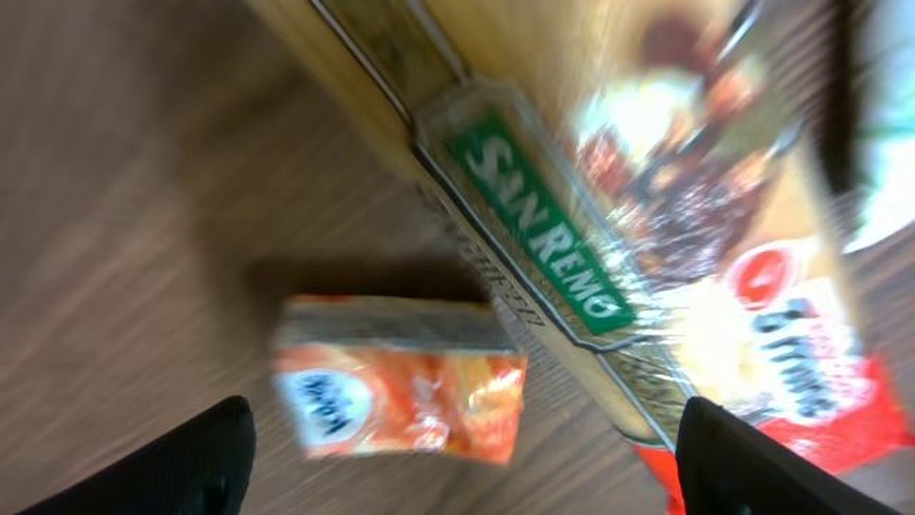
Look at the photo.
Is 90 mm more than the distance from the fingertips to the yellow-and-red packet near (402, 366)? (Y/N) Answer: Y
